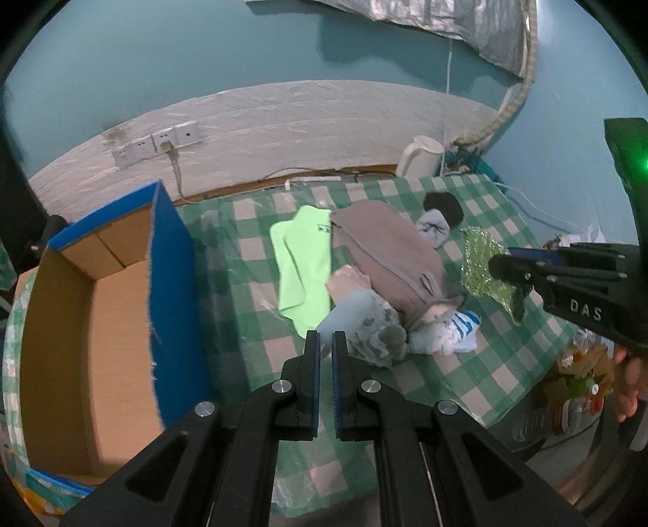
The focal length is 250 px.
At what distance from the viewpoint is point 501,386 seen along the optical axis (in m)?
0.227

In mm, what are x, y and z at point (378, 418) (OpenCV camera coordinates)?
(18, 45, 68)

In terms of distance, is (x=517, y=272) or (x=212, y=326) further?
(x=212, y=326)

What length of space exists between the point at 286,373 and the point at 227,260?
0.229 metres

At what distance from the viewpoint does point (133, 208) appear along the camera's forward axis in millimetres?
229

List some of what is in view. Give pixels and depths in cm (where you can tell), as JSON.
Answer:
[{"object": "pale blue sock", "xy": [344, 312]}, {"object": "blue-striped sock", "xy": [454, 333], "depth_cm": 24.2}]

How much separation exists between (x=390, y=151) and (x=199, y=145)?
754 millimetres

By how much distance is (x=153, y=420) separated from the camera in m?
0.191

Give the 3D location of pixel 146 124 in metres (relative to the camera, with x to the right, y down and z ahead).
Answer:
(-0.564, -0.477, 0.540)

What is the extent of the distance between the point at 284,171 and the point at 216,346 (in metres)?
0.818

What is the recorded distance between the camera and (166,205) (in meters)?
0.230

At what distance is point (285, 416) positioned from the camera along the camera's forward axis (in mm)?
70

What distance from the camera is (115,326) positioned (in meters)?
0.244

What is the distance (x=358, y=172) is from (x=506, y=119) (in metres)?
0.744

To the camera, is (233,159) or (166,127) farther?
(233,159)

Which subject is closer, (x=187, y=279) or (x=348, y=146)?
(x=187, y=279)

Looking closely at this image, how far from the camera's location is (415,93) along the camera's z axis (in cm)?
70.6

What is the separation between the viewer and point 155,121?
21.51 inches
